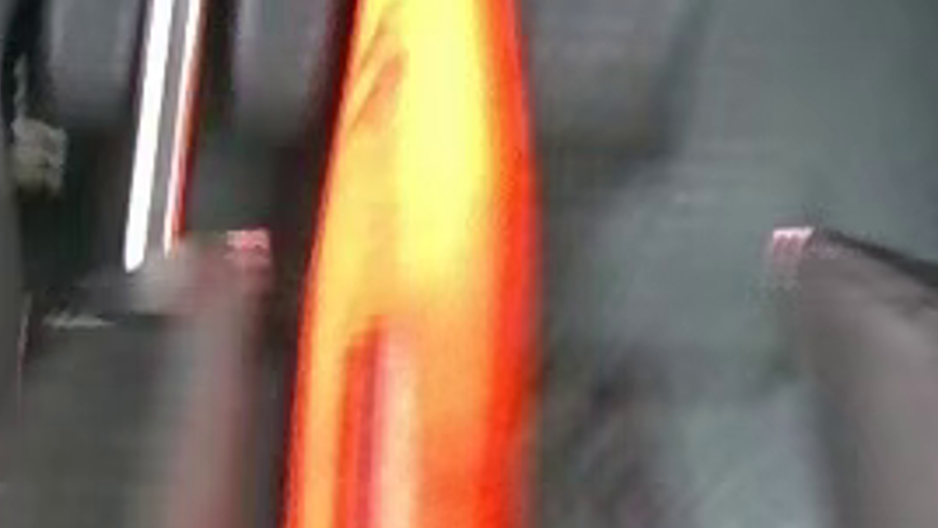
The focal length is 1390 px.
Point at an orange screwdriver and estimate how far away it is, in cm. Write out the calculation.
Position in the image: (404, 379)
Edge pixels: (317, 248), (534, 258)
Size in pixels = sqrt((534 - 317)^2 + (258 - 248)^2) = 217 px
Actual size ≈ 1.9 cm
Depth = focal length * actual size / size in pixels = 1390 * 1.9 / 217 = 12.2 cm
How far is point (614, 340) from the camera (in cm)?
13.2
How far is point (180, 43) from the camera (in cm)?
12.0
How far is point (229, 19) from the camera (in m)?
0.122
